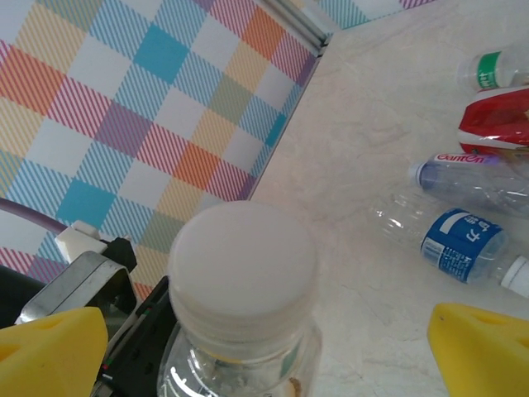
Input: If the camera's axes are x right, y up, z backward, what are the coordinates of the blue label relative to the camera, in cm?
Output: (17.8, -3.9, -29.5)
